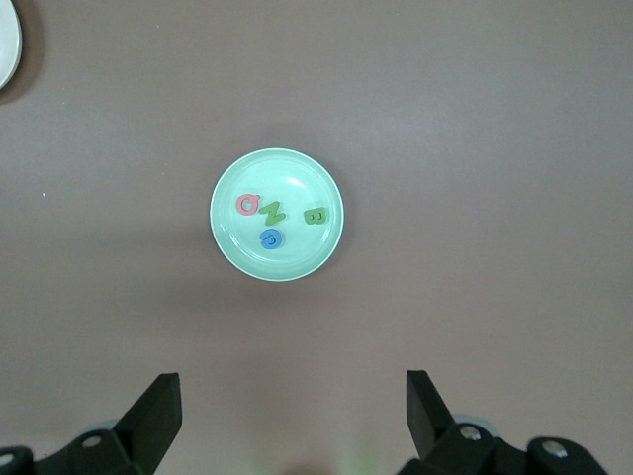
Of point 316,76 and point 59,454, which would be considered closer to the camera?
point 59,454

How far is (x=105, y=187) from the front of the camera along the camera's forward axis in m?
0.59

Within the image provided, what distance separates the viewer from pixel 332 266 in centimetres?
60.2

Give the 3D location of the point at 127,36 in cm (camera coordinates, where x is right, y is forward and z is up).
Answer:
(-27.9, 55.3, 29.6)

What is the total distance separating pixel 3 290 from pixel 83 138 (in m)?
0.29

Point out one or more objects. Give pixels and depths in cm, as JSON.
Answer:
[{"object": "green plate", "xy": [297, 259], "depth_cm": 59.2}]

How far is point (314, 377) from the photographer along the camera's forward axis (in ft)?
2.08

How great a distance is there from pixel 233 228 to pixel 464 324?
0.40 m

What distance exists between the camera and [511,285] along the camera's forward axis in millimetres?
599

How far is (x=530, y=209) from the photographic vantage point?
1.897 ft

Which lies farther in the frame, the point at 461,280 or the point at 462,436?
the point at 461,280

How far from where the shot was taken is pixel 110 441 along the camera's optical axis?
0.10 m

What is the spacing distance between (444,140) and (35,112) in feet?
2.03

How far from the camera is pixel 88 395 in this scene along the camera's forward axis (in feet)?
2.13

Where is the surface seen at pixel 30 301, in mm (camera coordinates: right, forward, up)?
(-476, 625, -103)

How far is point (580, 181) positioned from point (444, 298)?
26.7 centimetres

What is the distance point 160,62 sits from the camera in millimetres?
558

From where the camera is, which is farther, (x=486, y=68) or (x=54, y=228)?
(x=54, y=228)
